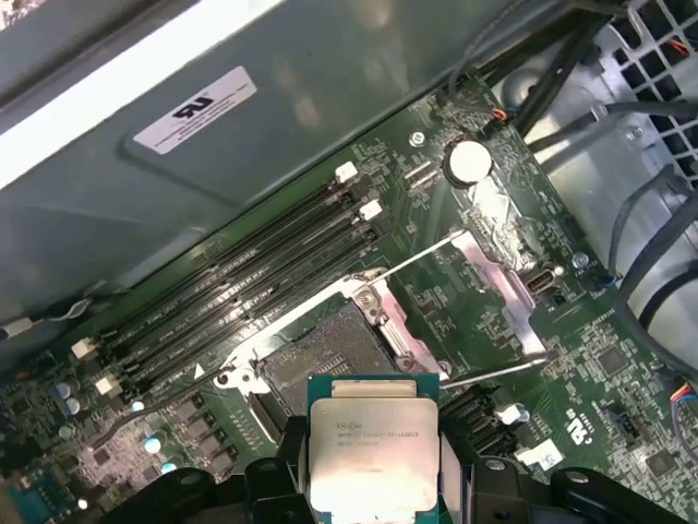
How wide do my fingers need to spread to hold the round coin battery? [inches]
0.9 inches
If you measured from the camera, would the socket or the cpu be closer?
the cpu
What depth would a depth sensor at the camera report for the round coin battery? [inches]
8.2 inches
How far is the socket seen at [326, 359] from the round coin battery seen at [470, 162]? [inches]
4.7 inches
